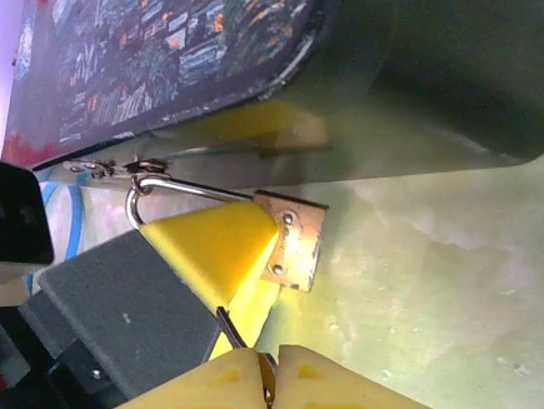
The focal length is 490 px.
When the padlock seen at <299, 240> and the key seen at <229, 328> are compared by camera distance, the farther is the padlock.
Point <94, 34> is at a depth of 15 cm.
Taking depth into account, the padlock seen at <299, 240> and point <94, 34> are 10 cm apart.
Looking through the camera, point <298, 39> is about 7 cm away.
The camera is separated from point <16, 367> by 13 cm.
